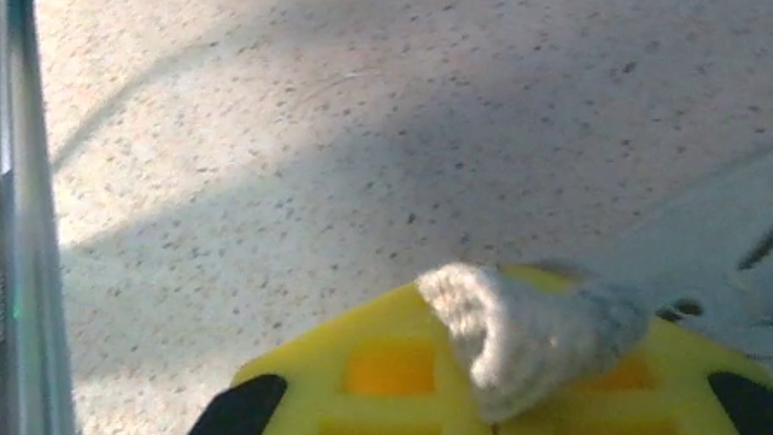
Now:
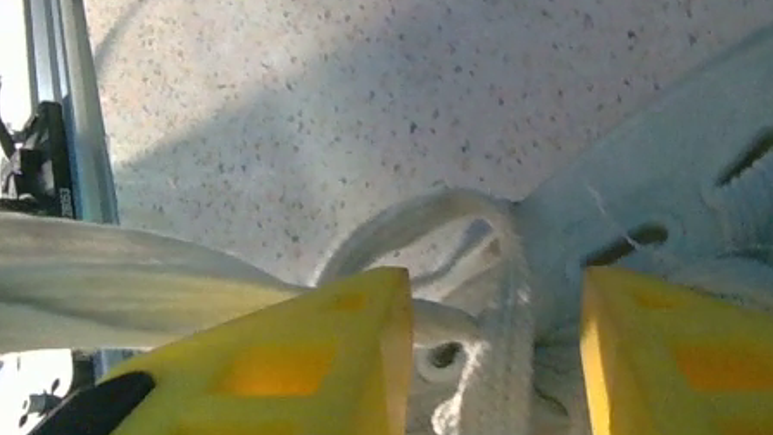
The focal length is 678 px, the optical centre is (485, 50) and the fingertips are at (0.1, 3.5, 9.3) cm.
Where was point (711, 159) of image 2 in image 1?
[732, 247]
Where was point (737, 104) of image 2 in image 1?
[751, 203]
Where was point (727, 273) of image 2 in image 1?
[762, 338]
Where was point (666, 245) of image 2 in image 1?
[705, 315]
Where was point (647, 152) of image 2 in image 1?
[675, 239]
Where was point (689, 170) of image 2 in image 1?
[713, 255]
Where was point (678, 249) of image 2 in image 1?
[716, 318]
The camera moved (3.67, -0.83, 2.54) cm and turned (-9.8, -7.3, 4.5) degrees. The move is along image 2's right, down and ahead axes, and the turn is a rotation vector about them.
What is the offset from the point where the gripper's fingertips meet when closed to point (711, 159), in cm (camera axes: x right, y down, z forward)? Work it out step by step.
Same point in image 1: (732, 247)
Lens distortion: small
With the camera's turn undone = (732, 247) rotated by (9.8, 7.3, -4.5) degrees = (836, 110)
Disparity in x = 836 − 711 = 125 px
Pixels from centre = 836 − 485 = 351 px
Depth = (focal length × move right − pixels from centre × move ahead) / disparity = (678 × 3.67 − 351 × 2.54) / 125 = (2488.26 − 891.54) / 125 = 1596.72 / 125 = 12.8 cm
Right of the camera = (x − centre x) × depth / focal length = (711 − 485) × 12.8 / 678 = 4.3 cm
Down from the camera = (y − centre y) × depth / focal length = (159 − 50) × 12.8 / 678 = 2.1 cm
From the fingertips = (right, down, depth) − fingertips = (4.3, 2.1, 12.8) − (0.1, 3.5, 9.3) = (4.2, -1.4, 3.5) cm
If I closed now, would that point be between the fingertips? no
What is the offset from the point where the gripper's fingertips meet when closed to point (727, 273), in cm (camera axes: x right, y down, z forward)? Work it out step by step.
Same point in image 1: (762, 338)
Lens distortion: small
With the camera's turn undone = (762, 338) rotated by (9.8, 7.3, -4.5) degrees = (868, 197)
Disparity in x = 868 − 727 = 141 px
Pixels from centre = 868 − 485 = 383 px
Depth = (focal length × move right − pixels from centre × move ahead) / disparity = (678 × 3.67 − 383 × 2.54) / 141 = (2488.26 − 972.82) / 141 = 1515.44 / 141 = 10.7 cm
Right of the camera = (x − centre x) × depth / focal length = (727 − 485) × 10.7 / 678 = 3.8 cm
Down from the camera = (y − centre y) × depth / focal length = (273 − 50) × 10.7 / 678 = 3.5 cm
From the fingertips = (right, down, depth) − fingertips = (3.8, 3.5, 10.7) − (0.1, 3.5, 9.3) = (3.7, 0.0, 1.4) cm
If I closed now, would that point be between the fingertips? maybe
